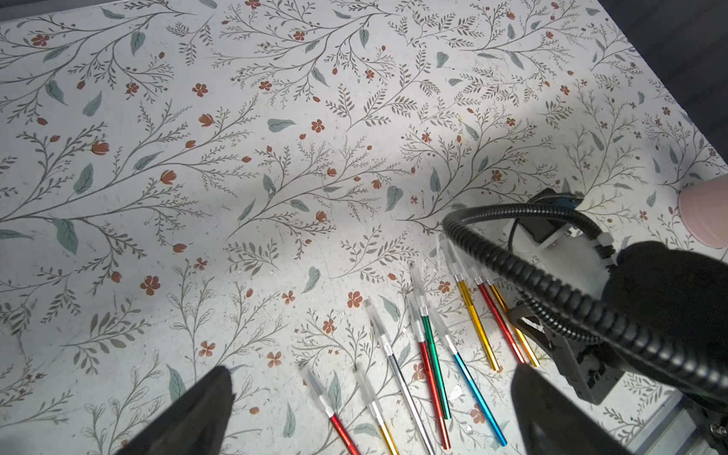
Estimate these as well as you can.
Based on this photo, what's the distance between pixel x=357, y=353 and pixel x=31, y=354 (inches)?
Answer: 11.0
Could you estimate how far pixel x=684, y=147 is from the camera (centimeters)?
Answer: 45.6
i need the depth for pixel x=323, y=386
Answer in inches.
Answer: 11.1
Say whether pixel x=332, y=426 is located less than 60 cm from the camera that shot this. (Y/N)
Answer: Y
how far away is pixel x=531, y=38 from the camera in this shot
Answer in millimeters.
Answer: 459
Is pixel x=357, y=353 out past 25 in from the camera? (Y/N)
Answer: N
